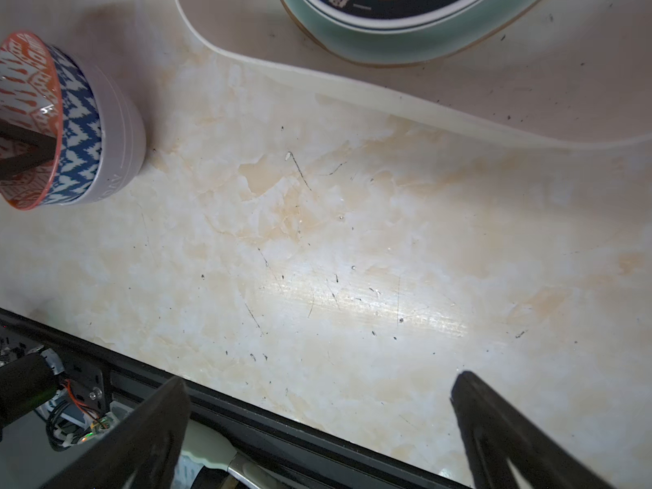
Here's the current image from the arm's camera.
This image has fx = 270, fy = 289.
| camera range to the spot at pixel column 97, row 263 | 0.32m |
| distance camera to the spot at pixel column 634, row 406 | 0.19m |
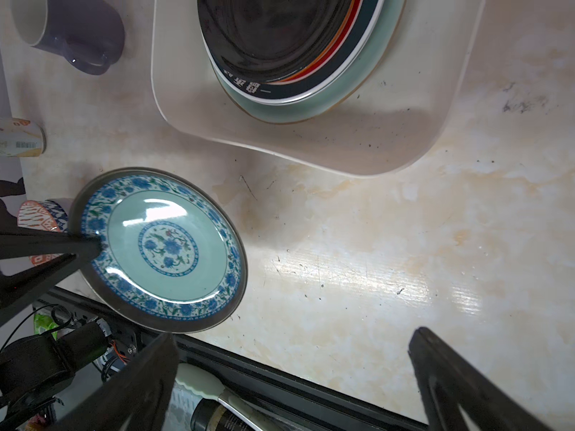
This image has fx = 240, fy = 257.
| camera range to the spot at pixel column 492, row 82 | 0.18m |
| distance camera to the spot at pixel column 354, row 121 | 0.23m |
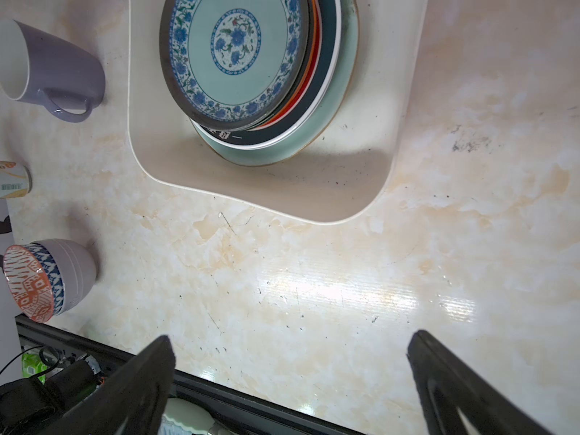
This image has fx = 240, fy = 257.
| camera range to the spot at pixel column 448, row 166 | 0.21m |
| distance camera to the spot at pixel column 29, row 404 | 0.37m |
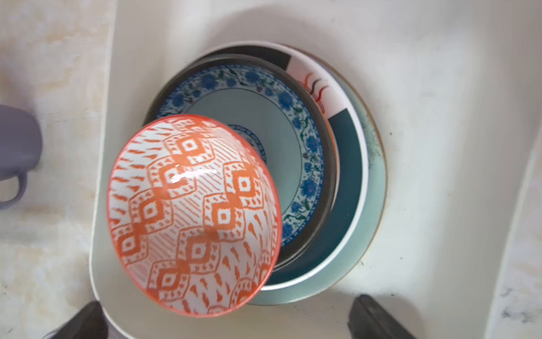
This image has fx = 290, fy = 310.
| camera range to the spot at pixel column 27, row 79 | 0.31m |
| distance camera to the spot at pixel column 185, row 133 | 0.18m |
